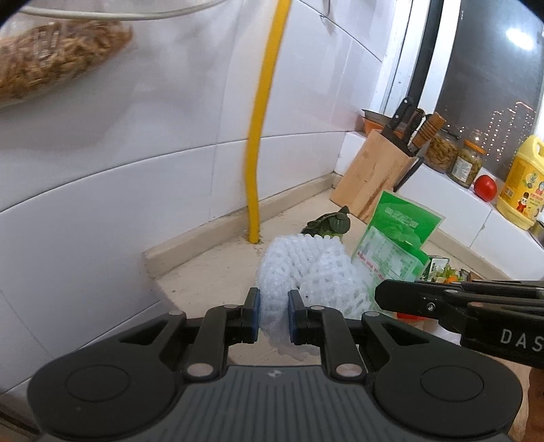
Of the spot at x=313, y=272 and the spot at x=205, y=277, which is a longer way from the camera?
the spot at x=205, y=277

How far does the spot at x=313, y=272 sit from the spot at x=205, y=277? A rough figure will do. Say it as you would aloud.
nine inches

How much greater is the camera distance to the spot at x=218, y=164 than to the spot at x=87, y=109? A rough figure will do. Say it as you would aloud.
seven inches

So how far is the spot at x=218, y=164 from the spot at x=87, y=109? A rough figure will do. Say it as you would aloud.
eight inches

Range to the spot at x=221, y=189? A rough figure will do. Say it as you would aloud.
fifteen inches

